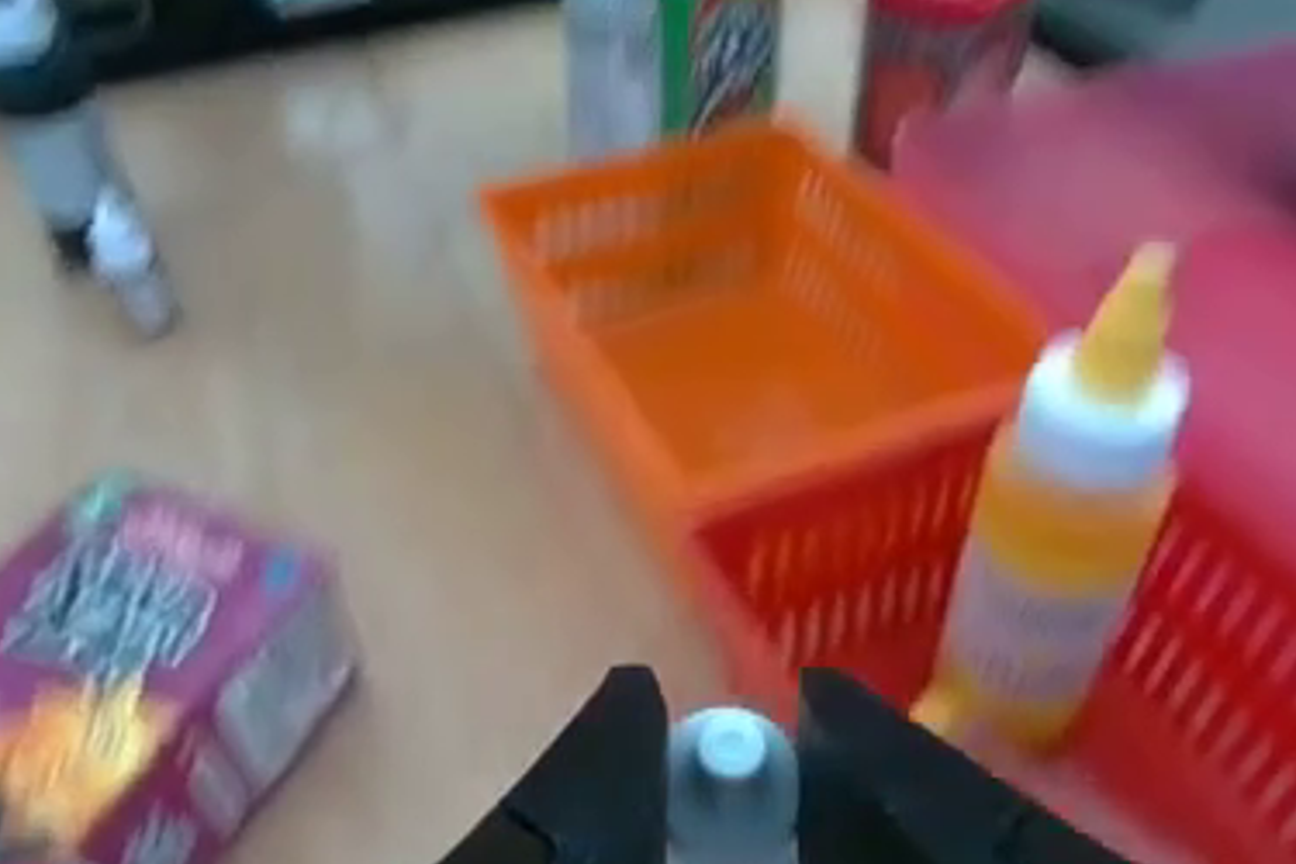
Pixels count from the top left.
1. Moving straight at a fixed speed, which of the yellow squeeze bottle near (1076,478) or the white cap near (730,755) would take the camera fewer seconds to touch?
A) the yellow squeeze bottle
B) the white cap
B) the white cap
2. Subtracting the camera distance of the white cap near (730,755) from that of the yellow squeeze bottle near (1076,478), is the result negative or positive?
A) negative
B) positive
B) positive
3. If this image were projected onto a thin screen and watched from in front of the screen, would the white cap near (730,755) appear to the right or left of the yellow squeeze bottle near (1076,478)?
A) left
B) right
A) left
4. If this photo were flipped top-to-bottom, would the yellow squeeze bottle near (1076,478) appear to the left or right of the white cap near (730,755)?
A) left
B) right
B) right
